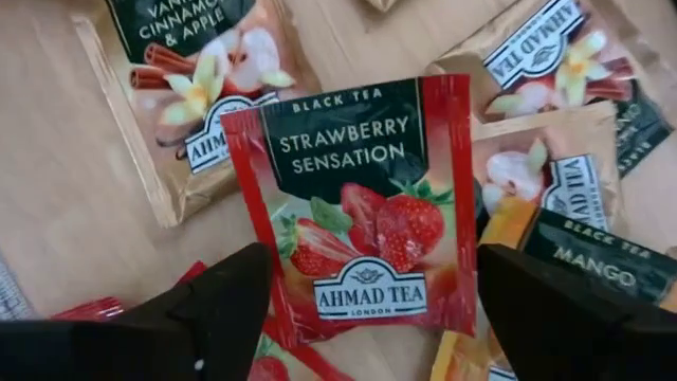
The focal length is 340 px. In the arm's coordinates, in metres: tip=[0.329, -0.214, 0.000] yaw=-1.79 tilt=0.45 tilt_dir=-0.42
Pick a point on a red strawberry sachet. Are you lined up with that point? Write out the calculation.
Red strawberry sachet: at (360, 212)
Where the gripper would land: (372, 251)
Offset right in the picture ≈ -0.007 m
Offset up in the picture ≈ 0.012 m
Picture right, in the arm's axes = (cos(yaw), sin(yaw)) = (cos(-1.79), sin(-1.79)) = (-0.217, -0.976)
Picture up, in the arm's axes = (-sin(yaw), cos(yaw)) = (0.976, -0.217)
Move = offset right · picture right + offset up · picture up = -0.007 · (-0.217, -0.976) + 0.012 · (0.976, -0.217) = (0.013, 0.004) m
New position = tip + move = (0.329, -0.214) + (0.013, 0.004) = (0.342, -0.210) m
Distance to move = √(0.013² + 0.004²) = 0.014 m
Lined up (within 0.02 m)? 0.014 < 0.02, so yes
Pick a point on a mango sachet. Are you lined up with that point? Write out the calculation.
Mango sachet: at (592, 259)
Where the gripper would land: (372, 251)
Offset right in the picture ≈ 0.072 m
Offset up in the picture ≈ -0.003 m
Picture right, in the arm's axes = (cos(yaw), sin(yaw)) = (cos(-1.79), sin(-1.79)) = (-0.217, -0.976)
Picture up, in the arm's axes = (-sin(yaw), cos(yaw)) = (0.976, -0.217)
Move = offset right · picture right + offset up · picture up = 0.072 · (-0.217, -0.976) + (-0.003) · (0.976, -0.217) = (-0.019, -0.070) m
New position = tip + move = (0.329, -0.214) + (-0.019, -0.070) = (0.310, -0.284) m
Distance to move = √((-0.019)² + (-0.070)²) = 0.073 m
Lined up (within 0.02 m)? 0.073 ≥ 0.02, so no
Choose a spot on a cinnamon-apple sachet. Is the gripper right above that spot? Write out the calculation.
Cinnamon-apple sachet: at (190, 86)
Where the gripper would land: (372, 251)
Offset right in the picture ≈ -0.057 m
Offset up in the picture ≈ 0.051 m
Picture right, in the arm's axes = (cos(yaw), sin(yaw)) = (cos(-1.79), sin(-1.79)) = (-0.217, -0.976)
Picture up, in the arm's axes = (-sin(yaw), cos(yaw)) = (0.976, -0.217)
Move = offset right · picture right + offset up · picture up = -0.057 · (-0.217, -0.976) + 0.051 · (0.976, -0.217) = (0.062, 0.045) m
New position = tip + move = (0.329, -0.214) + (0.062, 0.045) = (0.391, -0.169) m
Distance to move = √(0.062² + 0.045²) = 0.077 m
Lined up (within 0.02 m)? 0.077 ≥ 0.02, so no
